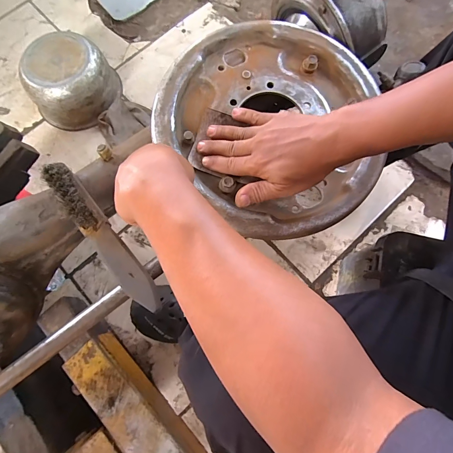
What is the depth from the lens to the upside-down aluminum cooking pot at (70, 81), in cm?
78.4
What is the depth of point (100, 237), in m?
0.34
